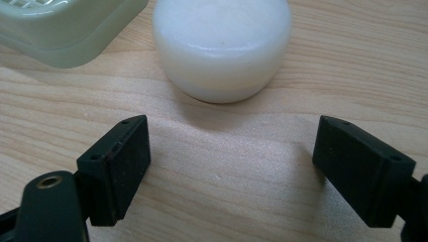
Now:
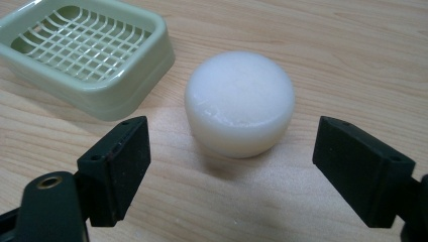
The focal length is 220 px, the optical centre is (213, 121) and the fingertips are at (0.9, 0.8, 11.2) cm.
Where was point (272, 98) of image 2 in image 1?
[262, 16]
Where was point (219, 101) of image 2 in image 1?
[193, 22]
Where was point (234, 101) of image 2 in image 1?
[212, 22]
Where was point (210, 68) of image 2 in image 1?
out of view
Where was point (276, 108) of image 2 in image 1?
[267, 27]
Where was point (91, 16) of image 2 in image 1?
out of view
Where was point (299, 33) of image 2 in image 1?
out of view
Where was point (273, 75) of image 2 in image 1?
out of view
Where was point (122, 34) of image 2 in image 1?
out of view
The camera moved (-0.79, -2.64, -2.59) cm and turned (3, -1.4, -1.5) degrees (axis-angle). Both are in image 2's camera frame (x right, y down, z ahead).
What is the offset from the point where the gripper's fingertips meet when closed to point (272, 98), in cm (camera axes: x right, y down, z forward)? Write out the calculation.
In image 1: (262, 16)
Lens distortion: small
Corrected for the turn = (262, 16) rotated by (-3, 1.4, 1.5) degrees = (269, 31)
Parallax in y = 31 - 98 = -67 px
Pixels from centre = 31 - 121 = -90 px
Depth = (focal length * move down - pixels from centre * move ahead) / parallax = (220 * (-2.64) - (-90) * (-2.59)) / (-67) = (-580.8 - 233.1) / (-67) = -813.9 / (-67) = 12.1 cm
Right of the camera = (x - centre x) * depth / focal length = (272 - 213) * 12.1 / 220 = 3.2 cm
Down from the camera = (y - centre y) * depth / focal length = (98 - 121) * 12.1 / 220 = -1.3 cm
Offset = (right, down, depth) - fingertips = (3.2, -1.3, 12.1) - (0.9, 0.8, 11.2) = (2.3, -2.1, 0.9) cm
Between the fingers? maybe
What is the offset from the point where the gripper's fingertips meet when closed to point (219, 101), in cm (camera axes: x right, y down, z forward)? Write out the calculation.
In image 1: (193, 22)
Lens distortion: small
Corrected for the turn = (193, 22) rotated by (-3, 1.4, 1.5) degrees = (201, 35)
Parallax in y = 35 - 101 = -66 px
Pixels from centre = 35 - 121 = -86 px
Depth = (focal length * move down - pixels from centre * move ahead) / parallax = (220 * (-2.64) - (-86) * (-2.59)) / (-66) = (-580.8 - 222.74) / (-66) = -803.54 / (-66) = 12.2 cm
Right of the camera = (x - centre x) * depth / focal length = (219 - 213) * 12.2 / 220 = 0.3 cm
Down from the camera = (y - centre y) * depth / focal length = (101 - 121) * 12.2 / 220 = -1.1 cm
Offset = (right, down, depth) - fingertips = (0.3, -1.1, 12.2) - (0.9, 0.8, 11.2) = (-0.6, -1.9, 1.0) cm
Between the fingers? no
